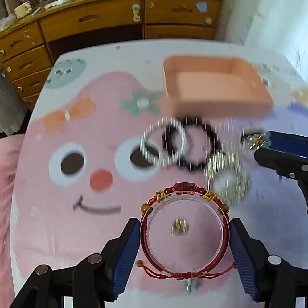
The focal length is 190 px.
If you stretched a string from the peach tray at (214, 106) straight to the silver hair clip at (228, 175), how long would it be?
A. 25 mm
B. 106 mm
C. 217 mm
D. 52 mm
B
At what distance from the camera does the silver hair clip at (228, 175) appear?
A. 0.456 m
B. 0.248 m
B
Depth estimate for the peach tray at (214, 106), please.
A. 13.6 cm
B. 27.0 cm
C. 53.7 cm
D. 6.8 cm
B
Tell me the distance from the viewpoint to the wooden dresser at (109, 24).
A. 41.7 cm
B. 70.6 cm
B
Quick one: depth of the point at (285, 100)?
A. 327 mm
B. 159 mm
A
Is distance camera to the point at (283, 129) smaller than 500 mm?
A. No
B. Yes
B
